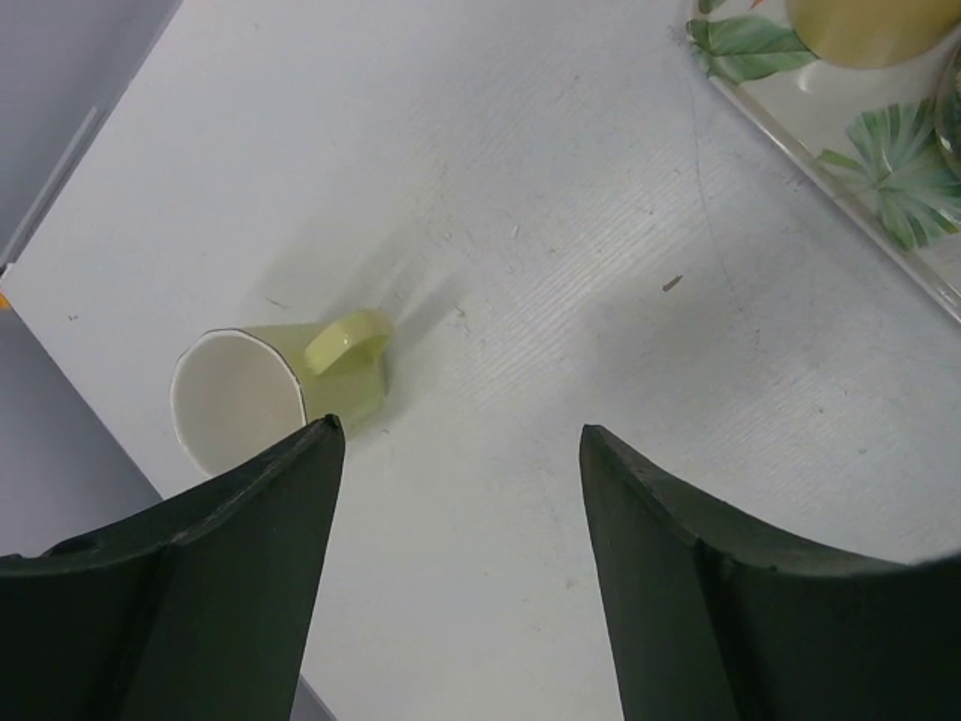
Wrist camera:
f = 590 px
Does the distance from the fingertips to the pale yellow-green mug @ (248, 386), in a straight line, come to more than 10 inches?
nope
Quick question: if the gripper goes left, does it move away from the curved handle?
nope
